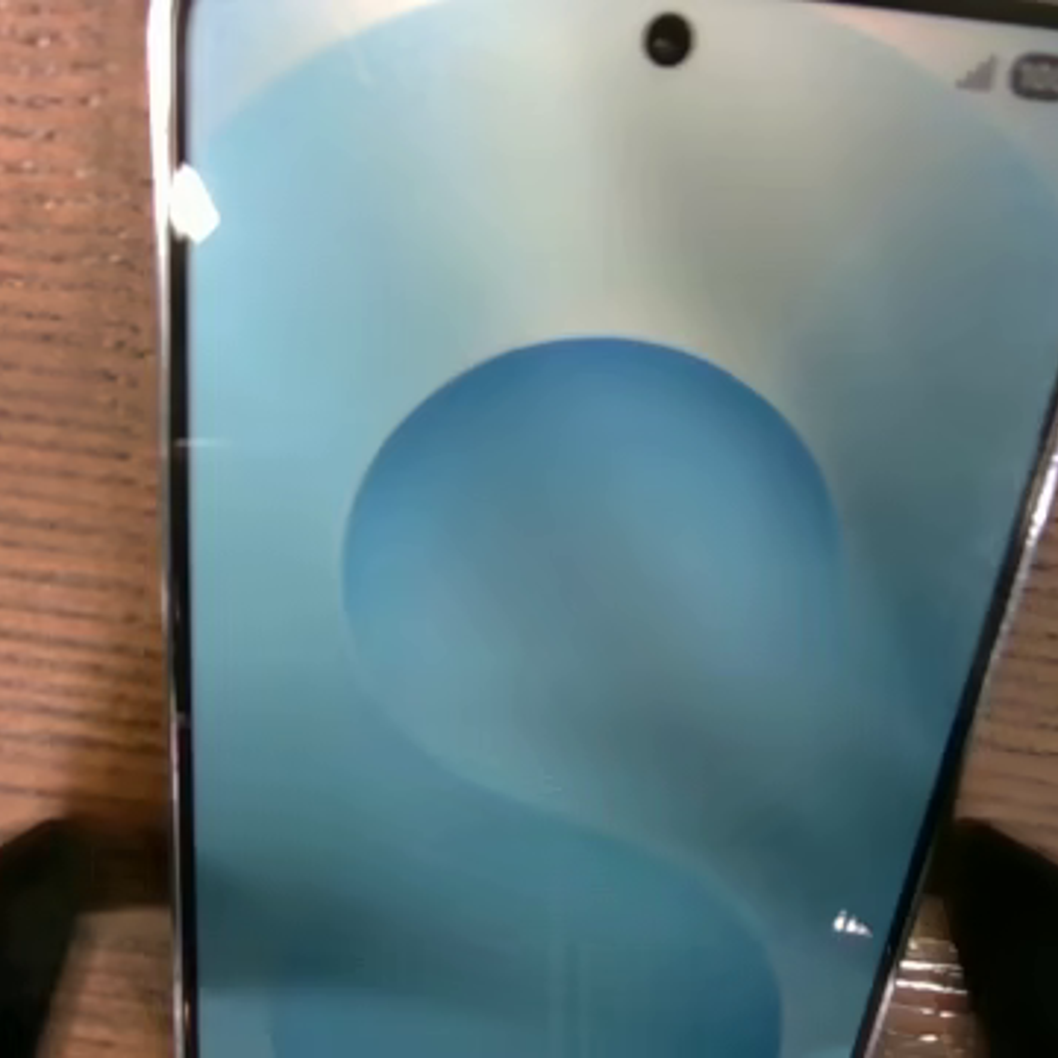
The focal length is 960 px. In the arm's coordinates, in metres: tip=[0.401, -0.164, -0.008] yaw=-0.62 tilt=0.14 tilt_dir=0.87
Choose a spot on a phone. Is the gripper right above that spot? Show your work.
Phone: at (642, 265)
Where the gripper would land: (511, 869)
Gap right in the image ≈ 0.009 m
Gap up in the image ≈ 0.058 m
Image right, in the arm's axes = (cos(yaw), sin(yaw)) = (cos(-0.62), sin(-0.62)) = (0.814, -0.581)
Image up, in the arm's axes = (-sin(yaw), cos(yaw)) = (0.581, 0.814)
Move = gap right × image right + gap up × image up = 0.009 × (0.814, -0.581) + 0.058 × (0.581, 0.814) = (0.041, 0.042) m
New position = tip + move = (0.401, -0.164) + (0.041, 0.042) = (0.442, -0.122) m
Distance to move = √(0.041² + 0.042²) = 0.059 m
Lined up (within 0.02 m)? 0.059 ≥ 0.02, so no
